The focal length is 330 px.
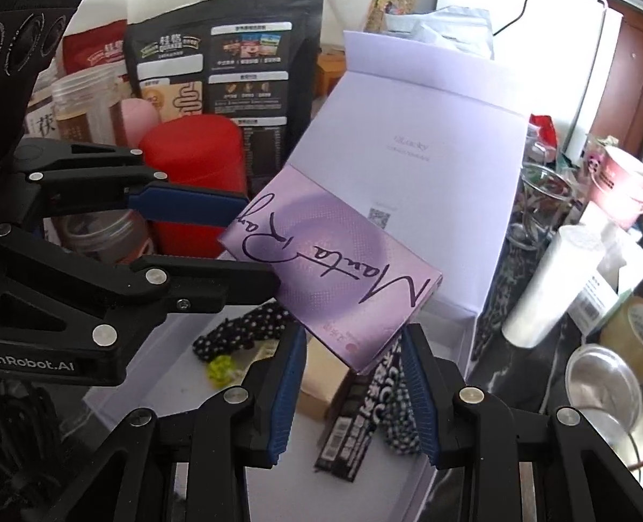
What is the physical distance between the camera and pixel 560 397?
20.3 cm

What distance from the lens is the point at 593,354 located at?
0.21 metres

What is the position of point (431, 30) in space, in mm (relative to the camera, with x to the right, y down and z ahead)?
(154, -338, 378)

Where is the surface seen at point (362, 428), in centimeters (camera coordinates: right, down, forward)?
(2.5, 11.4, 20.2)

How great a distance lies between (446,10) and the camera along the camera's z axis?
363mm

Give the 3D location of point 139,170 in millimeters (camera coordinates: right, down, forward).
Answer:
(-86, -40, 133)

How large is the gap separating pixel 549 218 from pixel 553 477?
45.0 centimetres

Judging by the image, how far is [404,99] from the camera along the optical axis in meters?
0.32

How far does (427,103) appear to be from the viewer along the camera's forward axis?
31.1cm

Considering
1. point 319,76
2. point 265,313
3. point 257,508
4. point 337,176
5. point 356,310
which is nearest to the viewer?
point 356,310

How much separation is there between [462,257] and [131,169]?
244 millimetres

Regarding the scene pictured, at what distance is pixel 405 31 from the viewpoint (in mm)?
435

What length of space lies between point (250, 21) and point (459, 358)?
0.37 metres

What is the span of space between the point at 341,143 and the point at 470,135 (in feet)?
0.43

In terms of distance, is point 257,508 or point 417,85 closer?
point 257,508

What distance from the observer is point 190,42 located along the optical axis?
0.28 metres

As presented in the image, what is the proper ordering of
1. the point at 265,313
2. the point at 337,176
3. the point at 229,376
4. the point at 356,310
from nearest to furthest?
the point at 356,310
the point at 229,376
the point at 265,313
the point at 337,176

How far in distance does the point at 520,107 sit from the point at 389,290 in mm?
295

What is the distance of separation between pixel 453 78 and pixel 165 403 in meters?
0.42

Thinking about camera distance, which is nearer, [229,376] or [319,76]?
[229,376]

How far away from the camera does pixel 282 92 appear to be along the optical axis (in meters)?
0.30

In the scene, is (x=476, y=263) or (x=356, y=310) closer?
(x=356, y=310)

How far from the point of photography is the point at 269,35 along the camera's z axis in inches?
10.85
